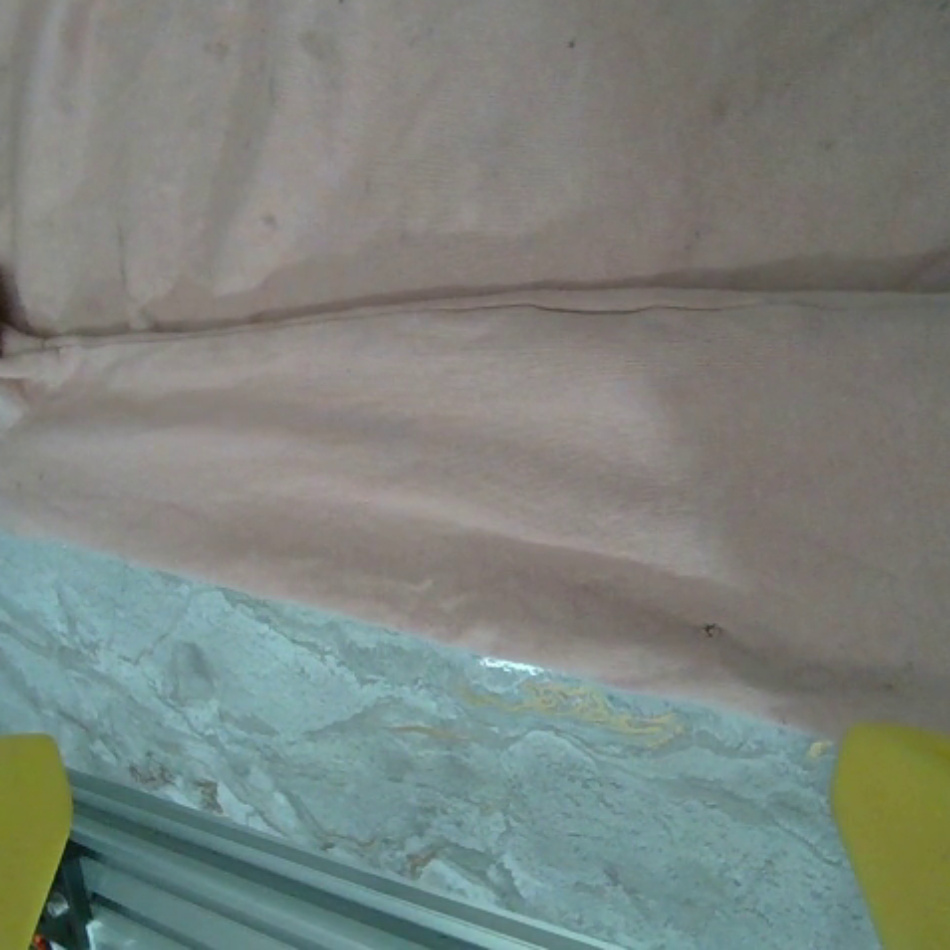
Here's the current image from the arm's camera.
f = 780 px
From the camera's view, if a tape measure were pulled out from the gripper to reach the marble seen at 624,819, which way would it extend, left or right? Right
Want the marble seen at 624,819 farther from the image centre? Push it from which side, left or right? Left
